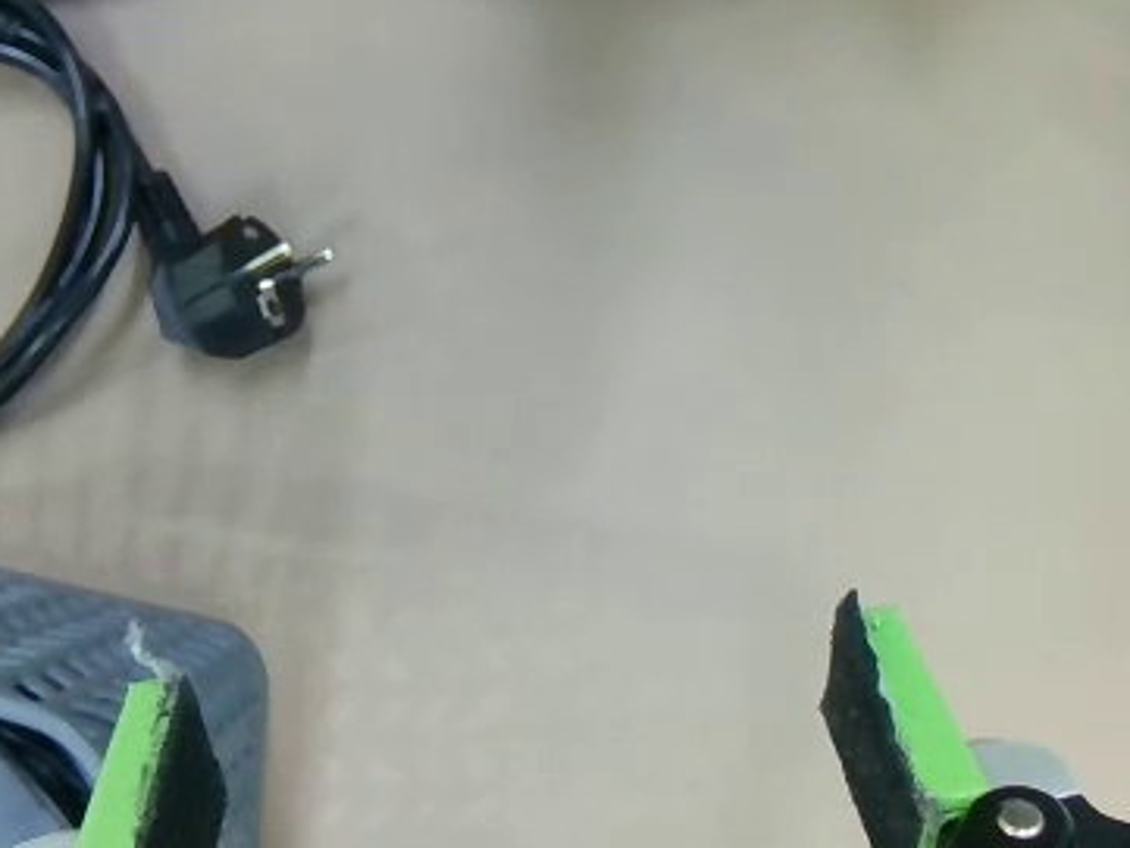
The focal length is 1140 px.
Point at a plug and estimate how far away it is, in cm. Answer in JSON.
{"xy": [226, 280], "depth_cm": 30.1}
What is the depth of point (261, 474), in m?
0.33
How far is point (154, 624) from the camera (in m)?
0.32
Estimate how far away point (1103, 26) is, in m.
0.31
